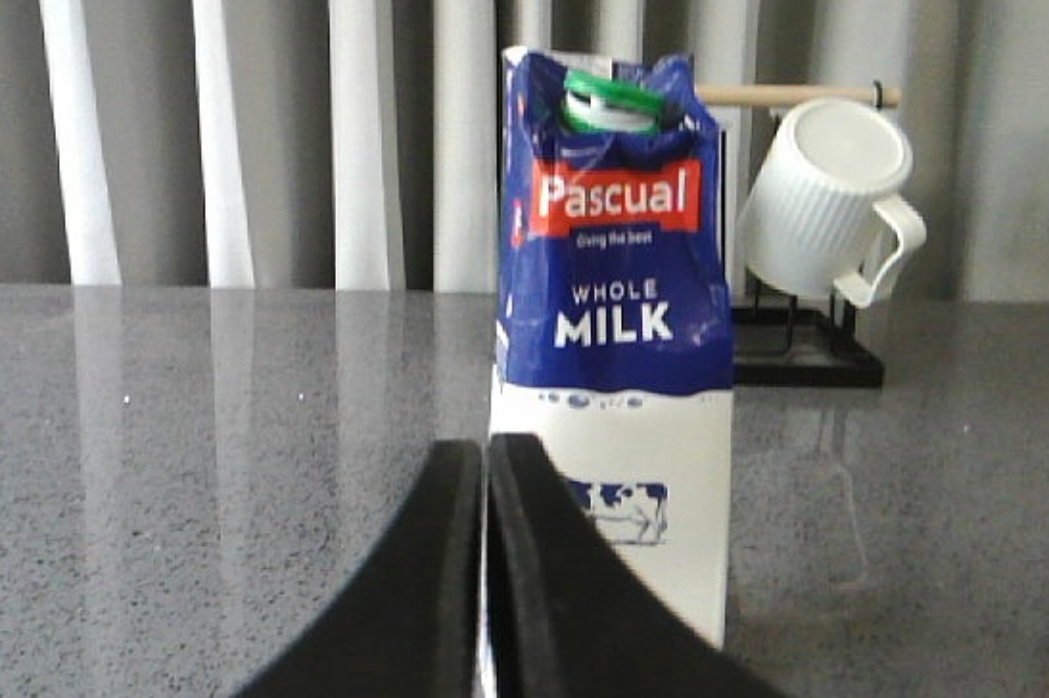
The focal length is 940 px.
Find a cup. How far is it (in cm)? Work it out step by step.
Location: (823, 196)
Endpoints: (801, 296), (882, 115)
Apparent size = √((882 - 801)² + (296 - 115)²) = 198 px
Physical size ≈ 11.8 cm
Depth = focal length · physical size / apparent size = 940 · 11.8 / 198 = 56.0 cm
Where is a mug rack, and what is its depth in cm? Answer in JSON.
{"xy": [791, 342], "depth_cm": 63.8}
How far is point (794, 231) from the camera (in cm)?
55.7
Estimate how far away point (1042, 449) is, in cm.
50.3
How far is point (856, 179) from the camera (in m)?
0.528
